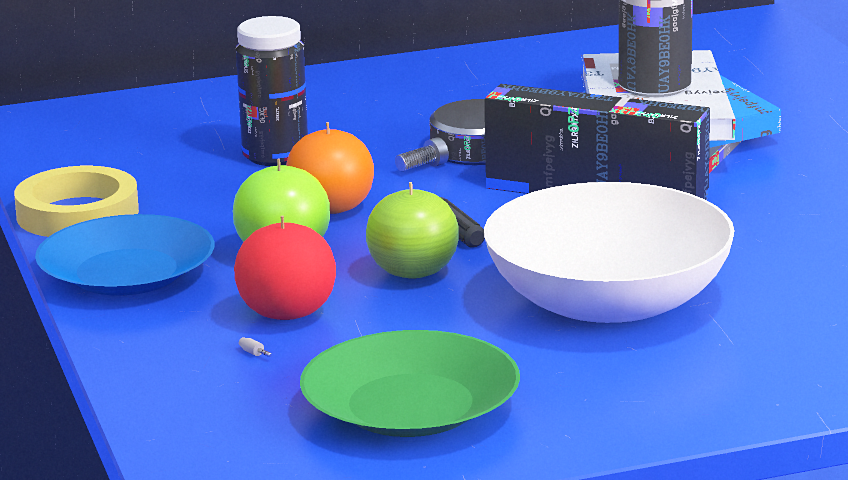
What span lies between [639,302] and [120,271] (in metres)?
0.446

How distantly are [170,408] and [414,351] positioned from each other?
190 mm

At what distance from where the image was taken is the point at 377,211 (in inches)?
82.81

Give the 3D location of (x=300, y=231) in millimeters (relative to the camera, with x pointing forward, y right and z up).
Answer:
(2037, -97, 7)

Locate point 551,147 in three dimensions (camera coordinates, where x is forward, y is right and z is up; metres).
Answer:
(2.254, 0.111, 0.080)

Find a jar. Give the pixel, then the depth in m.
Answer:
(271, 88), 2.321 m

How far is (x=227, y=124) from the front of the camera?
2.458 metres

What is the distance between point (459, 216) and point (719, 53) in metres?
0.518

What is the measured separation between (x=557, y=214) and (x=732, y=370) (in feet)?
0.815

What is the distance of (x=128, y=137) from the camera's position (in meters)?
2.434

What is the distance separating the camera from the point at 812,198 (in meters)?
2.254

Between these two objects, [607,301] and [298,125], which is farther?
[298,125]

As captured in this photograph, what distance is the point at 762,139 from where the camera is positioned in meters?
2.385

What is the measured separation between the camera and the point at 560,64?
2586mm

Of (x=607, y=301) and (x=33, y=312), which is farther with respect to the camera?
(x=33, y=312)

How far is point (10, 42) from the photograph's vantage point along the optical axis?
255.2cm

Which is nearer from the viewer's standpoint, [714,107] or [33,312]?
[714,107]

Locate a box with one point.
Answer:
(592, 141)

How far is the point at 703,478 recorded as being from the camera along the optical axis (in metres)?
1.842
